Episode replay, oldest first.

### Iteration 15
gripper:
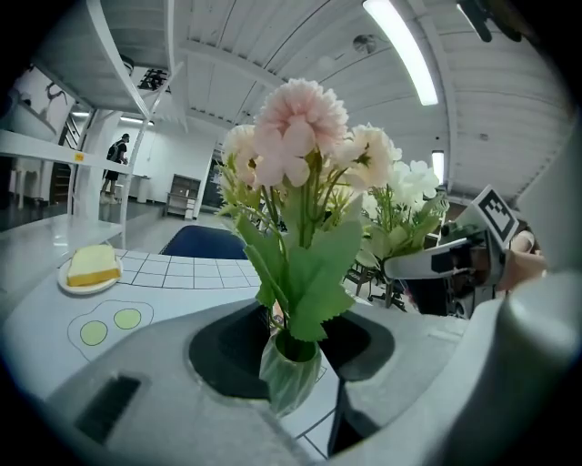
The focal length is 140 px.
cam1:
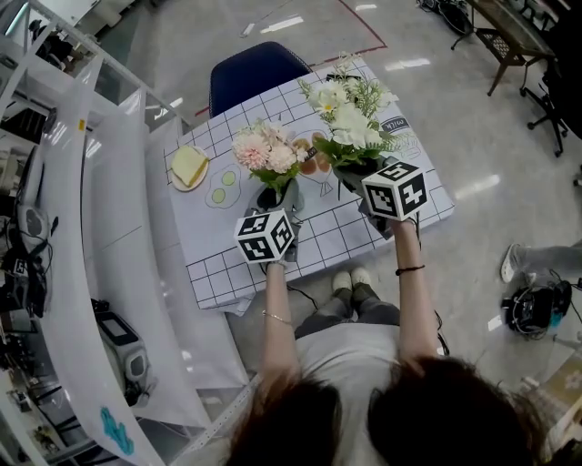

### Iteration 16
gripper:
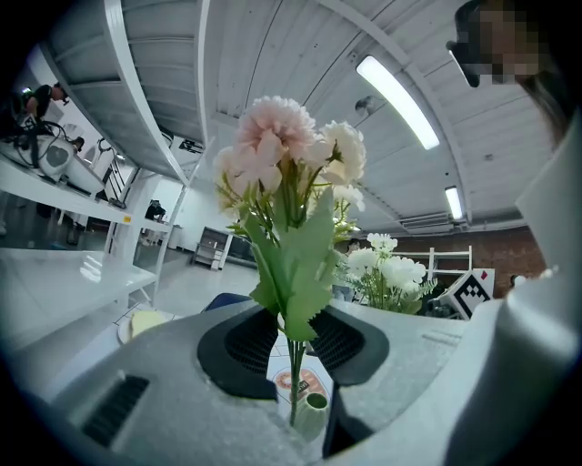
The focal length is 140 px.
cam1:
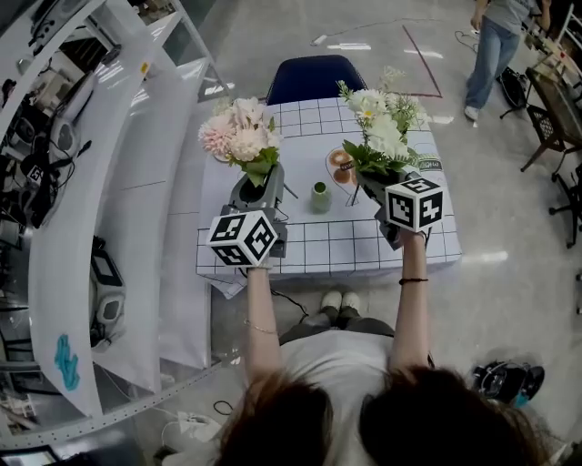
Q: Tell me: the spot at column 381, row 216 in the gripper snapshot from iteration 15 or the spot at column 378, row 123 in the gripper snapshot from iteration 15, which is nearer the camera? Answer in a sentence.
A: The spot at column 381, row 216 in the gripper snapshot from iteration 15 is closer to the camera.
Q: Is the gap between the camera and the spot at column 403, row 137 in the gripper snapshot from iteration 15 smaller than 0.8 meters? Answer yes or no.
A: no
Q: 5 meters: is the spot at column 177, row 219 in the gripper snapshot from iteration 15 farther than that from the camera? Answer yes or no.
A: no
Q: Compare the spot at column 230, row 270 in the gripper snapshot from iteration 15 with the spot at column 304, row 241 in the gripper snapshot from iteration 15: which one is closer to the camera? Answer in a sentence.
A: That's the spot at column 304, row 241 in the gripper snapshot from iteration 15.
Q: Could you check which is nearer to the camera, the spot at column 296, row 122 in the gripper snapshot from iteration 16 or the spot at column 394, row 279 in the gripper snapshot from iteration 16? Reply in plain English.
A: Looks like the spot at column 296, row 122 in the gripper snapshot from iteration 16.
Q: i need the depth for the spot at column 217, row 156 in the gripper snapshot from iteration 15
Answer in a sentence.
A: The depth is 3.90 meters.
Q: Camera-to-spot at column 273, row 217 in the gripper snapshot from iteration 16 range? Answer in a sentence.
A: It's roughly 0.10 meters from the lens.
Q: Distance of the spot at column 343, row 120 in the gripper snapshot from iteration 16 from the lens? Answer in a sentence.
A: The camera is 1.51 meters from the spot at column 343, row 120 in the gripper snapshot from iteration 16.
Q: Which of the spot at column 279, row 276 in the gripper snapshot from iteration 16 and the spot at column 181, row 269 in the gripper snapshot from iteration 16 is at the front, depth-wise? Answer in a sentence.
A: Pretty sure it's the spot at column 279, row 276 in the gripper snapshot from iteration 16.
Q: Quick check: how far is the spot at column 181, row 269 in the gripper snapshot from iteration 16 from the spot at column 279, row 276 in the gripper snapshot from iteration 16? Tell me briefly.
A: ~3.97 meters
